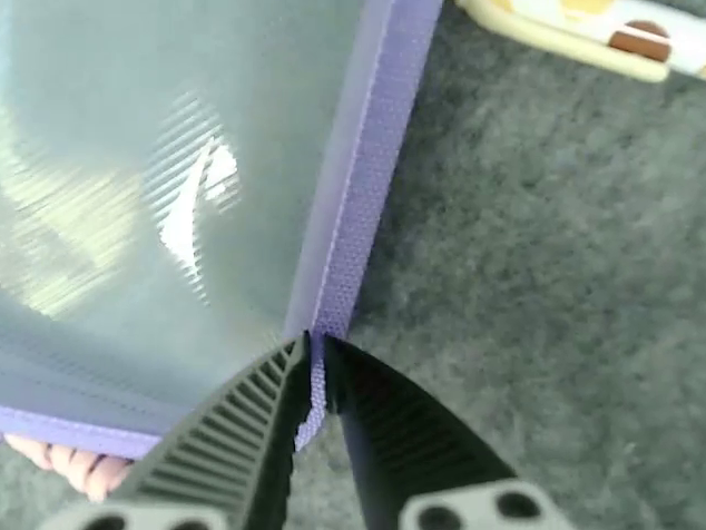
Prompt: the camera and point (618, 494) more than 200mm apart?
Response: No

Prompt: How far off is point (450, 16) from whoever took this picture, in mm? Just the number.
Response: 116

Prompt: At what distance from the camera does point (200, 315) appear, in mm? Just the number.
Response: 137

